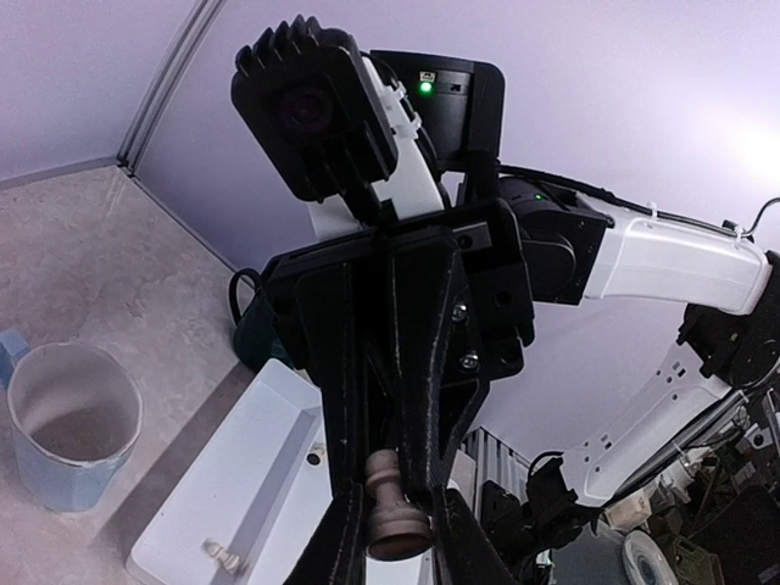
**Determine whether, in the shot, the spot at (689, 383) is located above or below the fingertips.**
above

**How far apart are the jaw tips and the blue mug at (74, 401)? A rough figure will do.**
0.25 metres

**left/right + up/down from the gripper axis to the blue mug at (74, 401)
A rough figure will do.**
left 0.21 metres; down 0.08 metres

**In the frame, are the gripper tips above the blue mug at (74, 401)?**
no

